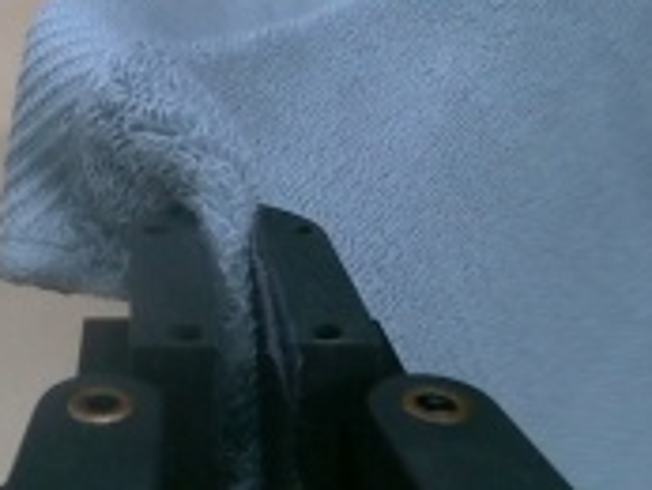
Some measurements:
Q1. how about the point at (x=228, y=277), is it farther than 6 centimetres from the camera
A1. Yes

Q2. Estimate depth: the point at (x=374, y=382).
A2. Depth: 8 centimetres.

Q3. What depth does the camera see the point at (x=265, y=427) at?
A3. It's about 9 centimetres away.

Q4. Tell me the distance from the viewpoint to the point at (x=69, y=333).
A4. The camera is 24 centimetres from the point at (x=69, y=333).

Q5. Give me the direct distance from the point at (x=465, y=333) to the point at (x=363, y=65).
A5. Best guess: 7 centimetres.

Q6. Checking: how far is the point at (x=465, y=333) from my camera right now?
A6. Approximately 20 centimetres.

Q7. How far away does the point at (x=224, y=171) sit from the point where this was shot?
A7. 11 centimetres.

